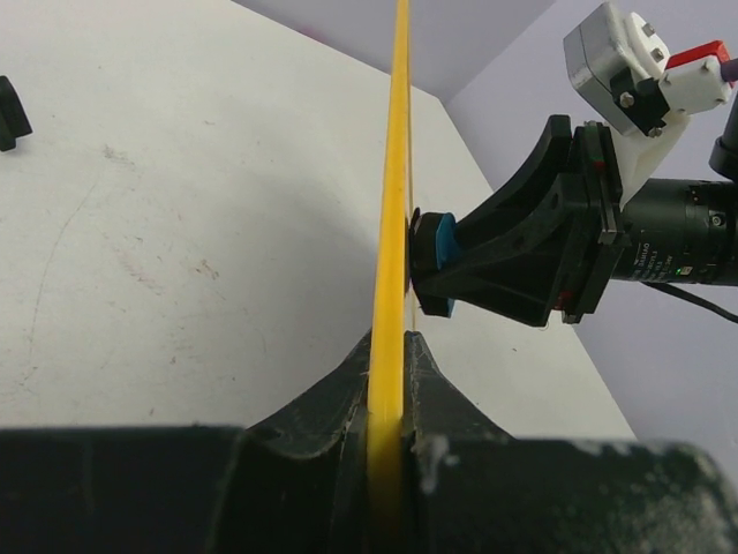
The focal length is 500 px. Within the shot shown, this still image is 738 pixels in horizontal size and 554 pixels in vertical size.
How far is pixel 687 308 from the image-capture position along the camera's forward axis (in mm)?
675

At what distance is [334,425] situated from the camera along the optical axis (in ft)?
0.26

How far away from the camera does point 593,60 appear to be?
7.51 inches

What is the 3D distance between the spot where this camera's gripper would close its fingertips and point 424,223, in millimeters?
156

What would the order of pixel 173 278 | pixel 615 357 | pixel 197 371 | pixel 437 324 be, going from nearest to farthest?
pixel 197 371
pixel 173 278
pixel 437 324
pixel 615 357

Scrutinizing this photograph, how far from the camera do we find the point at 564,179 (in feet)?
0.74

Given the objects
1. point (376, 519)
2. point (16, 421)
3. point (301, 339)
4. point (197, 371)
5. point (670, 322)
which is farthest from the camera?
point (670, 322)

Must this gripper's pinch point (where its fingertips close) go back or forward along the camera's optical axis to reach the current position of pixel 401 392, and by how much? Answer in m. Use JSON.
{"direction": "back", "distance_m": 0.054}

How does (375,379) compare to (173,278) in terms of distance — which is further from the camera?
(173,278)

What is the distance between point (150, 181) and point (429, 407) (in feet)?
1.08

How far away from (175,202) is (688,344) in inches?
27.11

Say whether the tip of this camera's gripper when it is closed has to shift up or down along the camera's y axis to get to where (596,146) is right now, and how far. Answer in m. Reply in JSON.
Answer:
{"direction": "up", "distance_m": 0.084}

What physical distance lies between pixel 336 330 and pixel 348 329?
0.048 ft

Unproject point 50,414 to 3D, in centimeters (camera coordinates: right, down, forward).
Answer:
(-14.9, 6.5, 24.5)

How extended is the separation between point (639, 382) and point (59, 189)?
2.478 ft

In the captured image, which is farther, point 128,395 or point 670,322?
point 670,322

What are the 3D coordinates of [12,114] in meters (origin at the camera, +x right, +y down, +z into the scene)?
(-0.194, -0.088, 0.289)

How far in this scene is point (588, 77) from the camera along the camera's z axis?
7.47 inches

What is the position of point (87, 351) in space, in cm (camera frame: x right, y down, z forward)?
(-14.6, 3.9, 27.2)

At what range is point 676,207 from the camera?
0.773ft

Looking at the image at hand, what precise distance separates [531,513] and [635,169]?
8.48 inches

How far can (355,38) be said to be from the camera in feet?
2.37

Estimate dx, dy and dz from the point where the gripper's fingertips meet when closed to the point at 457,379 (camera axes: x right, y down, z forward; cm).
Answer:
(7.8, 8.0, 32.8)

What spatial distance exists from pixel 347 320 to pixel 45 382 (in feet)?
0.71

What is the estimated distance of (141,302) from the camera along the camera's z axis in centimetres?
30.6

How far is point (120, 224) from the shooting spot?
0.33m

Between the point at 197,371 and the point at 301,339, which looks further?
the point at 301,339
